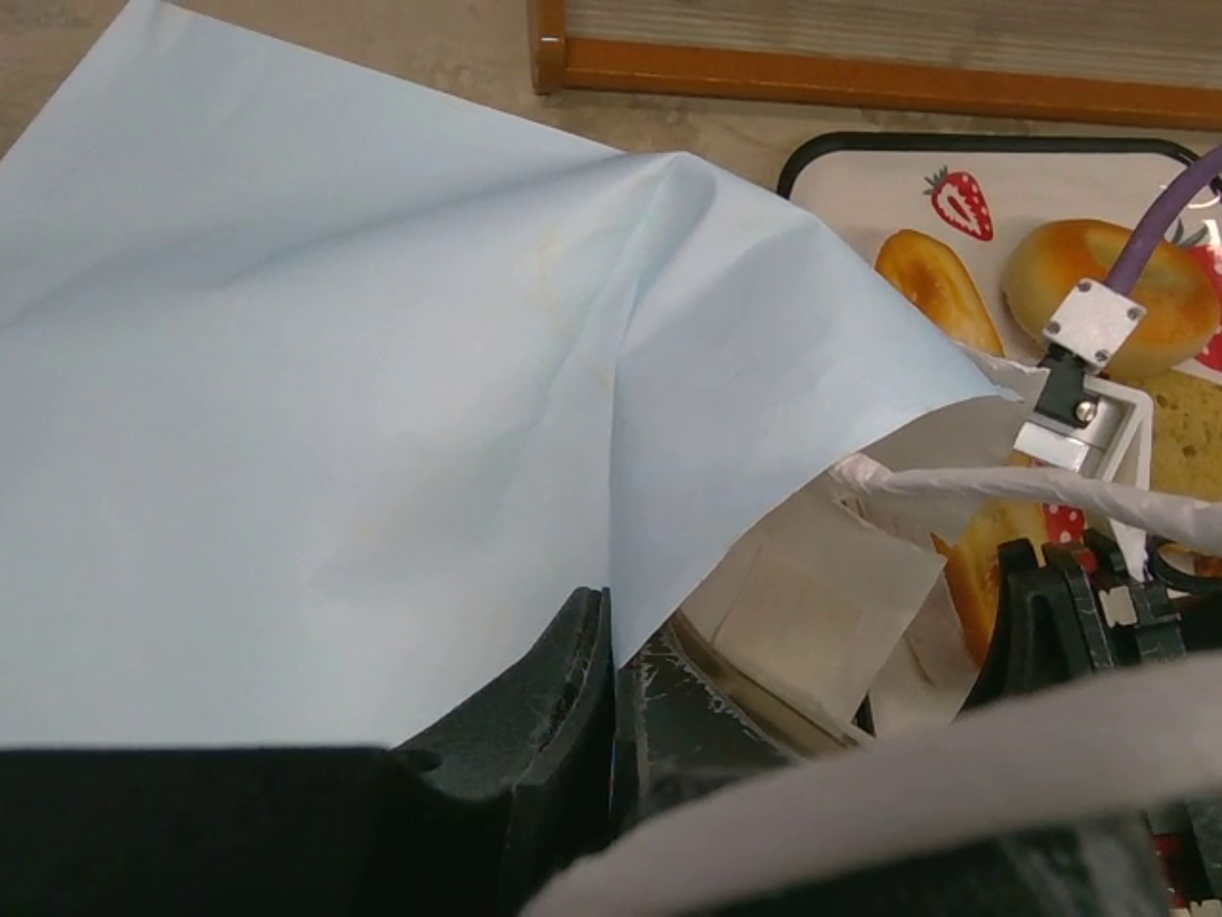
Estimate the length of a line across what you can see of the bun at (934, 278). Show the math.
Physical span ≈ 6.3 cm
Edge pixels: (891, 239), (999, 338)
Span in the image = √((999 − 891)² + (338 − 239)²) = 147 px
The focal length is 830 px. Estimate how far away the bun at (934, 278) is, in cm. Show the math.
Distance from the camera = focal length × physical span ÷ span in the image = 830 × 6.3 ÷ 147 = 35.6 cm
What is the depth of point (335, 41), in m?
0.36
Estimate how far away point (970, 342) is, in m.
0.35
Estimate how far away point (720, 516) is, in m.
0.13
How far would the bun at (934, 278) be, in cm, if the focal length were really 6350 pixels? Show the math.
Distance from the camera = focal length × physical span ÷ span in the image = 6350 × 6.3 ÷ 147 = 272.1 cm
